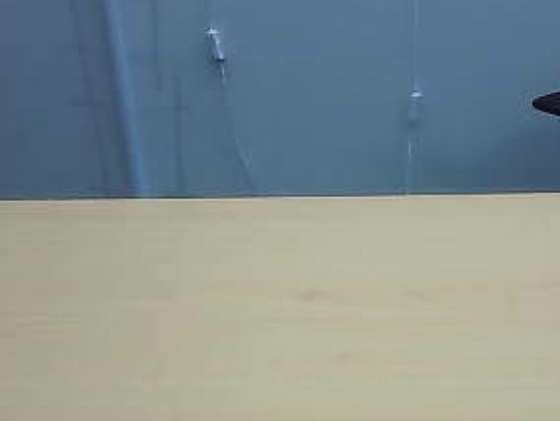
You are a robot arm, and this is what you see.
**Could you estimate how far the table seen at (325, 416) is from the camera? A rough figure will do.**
0.4 m.

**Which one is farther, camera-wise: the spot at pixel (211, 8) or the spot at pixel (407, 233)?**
The spot at pixel (211, 8).

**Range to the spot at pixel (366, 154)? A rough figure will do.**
1.9 m.

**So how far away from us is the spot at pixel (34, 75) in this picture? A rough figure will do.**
2.0 m.

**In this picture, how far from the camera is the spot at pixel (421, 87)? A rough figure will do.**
1.9 m.

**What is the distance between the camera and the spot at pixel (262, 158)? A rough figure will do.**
2.0 m.

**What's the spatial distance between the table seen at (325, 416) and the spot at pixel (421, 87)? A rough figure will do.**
1.5 m.

